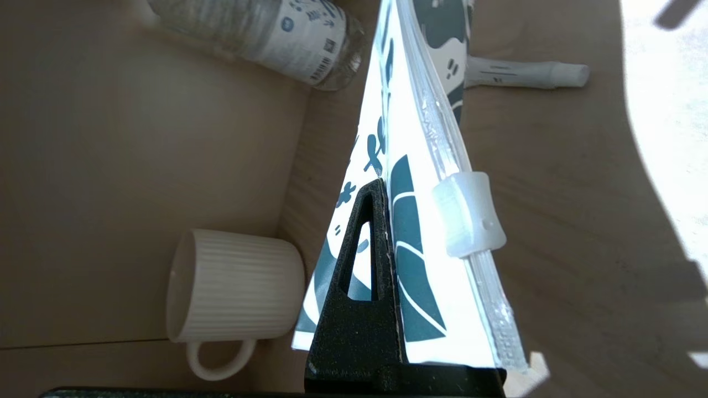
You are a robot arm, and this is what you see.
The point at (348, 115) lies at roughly 31 centimetres from the camera.
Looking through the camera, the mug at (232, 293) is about 27 centimetres away.
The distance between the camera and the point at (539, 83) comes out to 17 centimetres.
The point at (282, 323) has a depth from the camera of 31 centimetres.
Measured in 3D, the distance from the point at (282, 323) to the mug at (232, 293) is 5 centimetres.
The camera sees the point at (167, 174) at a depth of 32 centimetres.
